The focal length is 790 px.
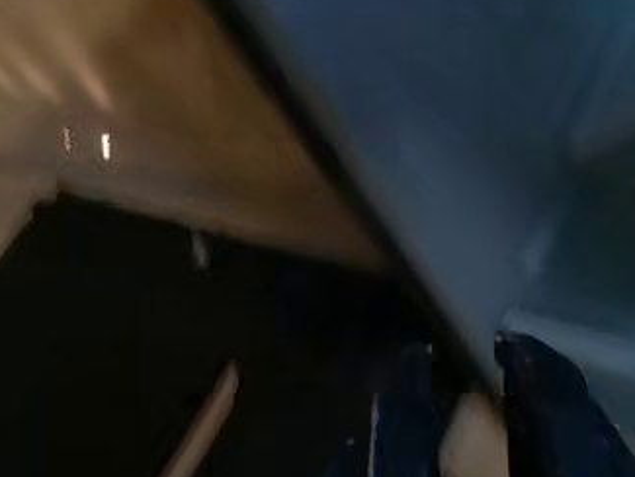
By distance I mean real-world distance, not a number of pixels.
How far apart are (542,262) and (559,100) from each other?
103mm

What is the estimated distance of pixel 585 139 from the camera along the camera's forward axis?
0.475 meters

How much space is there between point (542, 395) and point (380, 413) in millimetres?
18

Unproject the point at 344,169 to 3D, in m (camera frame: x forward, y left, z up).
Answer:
(0.384, -0.014, 0.034)

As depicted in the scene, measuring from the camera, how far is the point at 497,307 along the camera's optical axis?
1.598 ft

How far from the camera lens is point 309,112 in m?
0.358

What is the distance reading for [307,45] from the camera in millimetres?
330

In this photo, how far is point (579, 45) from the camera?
1.513 ft

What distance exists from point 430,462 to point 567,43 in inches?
16.63

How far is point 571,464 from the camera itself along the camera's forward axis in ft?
0.250

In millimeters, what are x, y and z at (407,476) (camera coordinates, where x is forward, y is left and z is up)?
(77, -9, -23)

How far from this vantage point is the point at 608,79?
476 millimetres

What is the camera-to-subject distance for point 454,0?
0.381 meters

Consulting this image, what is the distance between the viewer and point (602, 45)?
0.476 m

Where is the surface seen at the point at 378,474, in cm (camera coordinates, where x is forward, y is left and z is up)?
(7.8, -0.6, -2.3)
